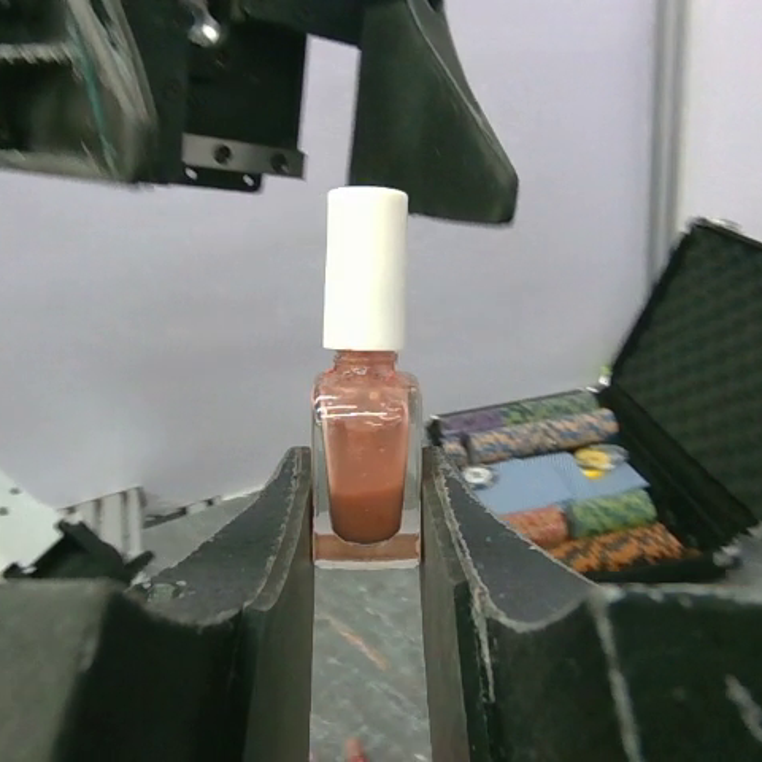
Roughly how long would you say the white cap is?
about 3.0 cm
What is the true length of the small polish bottle, not its size in pixels?
about 6.8 cm
How wide must the gripper open to fit around the white cap?
about 1.5 cm
Could you tell me the width of the small polish bottle?
about 1.7 cm
